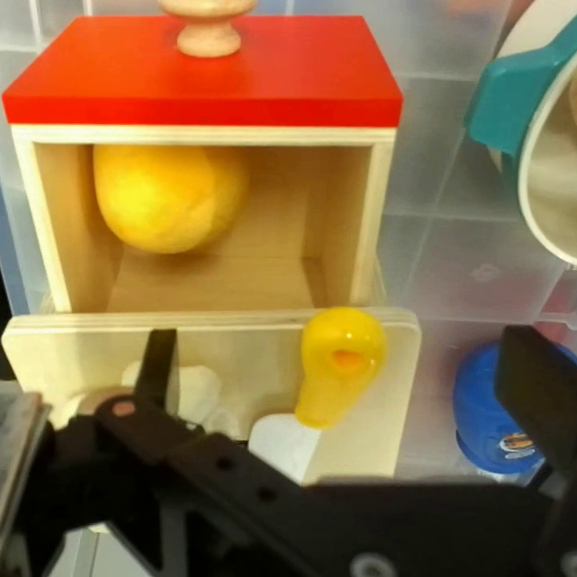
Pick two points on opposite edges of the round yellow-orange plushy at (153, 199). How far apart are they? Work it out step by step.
Real span ≈ 5.8 cm
Edge pixels: (96, 199), (246, 201)
Span in pixels = √((246 − 96)² + (201 − 199)²) = 150 px
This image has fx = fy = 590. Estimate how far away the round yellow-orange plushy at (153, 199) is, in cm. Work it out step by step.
Depth = focal length × real span / span in pixels = 590 × 5.8 / 150 = 22.8 cm
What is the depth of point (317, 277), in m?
0.287
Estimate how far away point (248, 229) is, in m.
0.295
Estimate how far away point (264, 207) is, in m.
0.287
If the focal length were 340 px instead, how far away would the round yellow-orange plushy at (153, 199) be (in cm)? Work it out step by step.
Depth = focal length × real span / span in pixels = 340 × 5.8 / 150 = 13.1 cm
